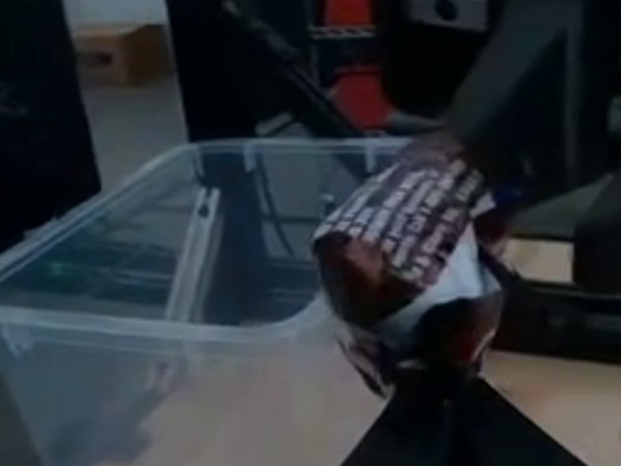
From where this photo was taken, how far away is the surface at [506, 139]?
13.5 centimetres.
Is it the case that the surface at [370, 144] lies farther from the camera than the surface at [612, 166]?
Yes.
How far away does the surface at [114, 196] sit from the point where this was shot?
48.1 centimetres.
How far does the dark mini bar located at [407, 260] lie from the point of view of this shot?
10.2 centimetres.
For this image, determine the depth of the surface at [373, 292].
10.1 centimetres.
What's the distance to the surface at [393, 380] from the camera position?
10.3 centimetres.
